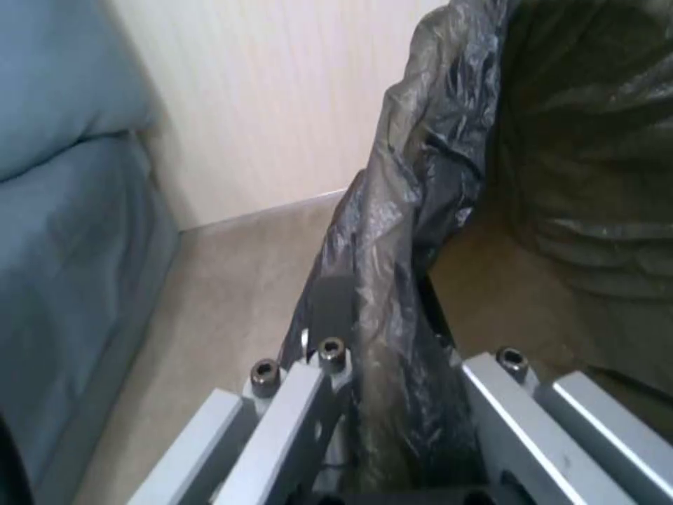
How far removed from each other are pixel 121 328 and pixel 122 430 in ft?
0.47

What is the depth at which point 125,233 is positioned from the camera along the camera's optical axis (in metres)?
0.70

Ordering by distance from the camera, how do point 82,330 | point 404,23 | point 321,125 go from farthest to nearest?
1. point 321,125
2. point 404,23
3. point 82,330

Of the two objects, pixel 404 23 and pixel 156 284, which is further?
pixel 156 284

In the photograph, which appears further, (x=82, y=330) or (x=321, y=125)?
(x=321, y=125)

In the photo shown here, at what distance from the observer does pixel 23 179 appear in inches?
25.31

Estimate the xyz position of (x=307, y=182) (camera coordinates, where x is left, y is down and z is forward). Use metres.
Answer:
(0.075, -0.145, 0.916)

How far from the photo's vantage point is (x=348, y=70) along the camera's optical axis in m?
0.76

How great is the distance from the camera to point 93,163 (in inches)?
26.03

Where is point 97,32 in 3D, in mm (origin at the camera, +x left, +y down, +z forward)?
(450, -316, 645)

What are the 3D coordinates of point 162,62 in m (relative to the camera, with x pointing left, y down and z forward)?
(0.372, -0.311, 0.738)

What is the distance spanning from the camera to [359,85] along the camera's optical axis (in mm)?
780

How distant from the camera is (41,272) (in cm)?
51.8

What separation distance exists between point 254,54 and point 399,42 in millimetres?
311

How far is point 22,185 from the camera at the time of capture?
24.90 inches

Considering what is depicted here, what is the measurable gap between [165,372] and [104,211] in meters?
0.27

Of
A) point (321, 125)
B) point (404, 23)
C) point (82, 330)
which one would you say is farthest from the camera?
point (321, 125)

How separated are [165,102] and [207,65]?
12.6cm

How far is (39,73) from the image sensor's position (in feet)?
1.99

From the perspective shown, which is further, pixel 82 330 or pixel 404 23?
pixel 404 23

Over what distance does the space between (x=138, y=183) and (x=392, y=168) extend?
2.611 ft

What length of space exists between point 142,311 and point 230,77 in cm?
44.0

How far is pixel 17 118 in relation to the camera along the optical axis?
0.62m
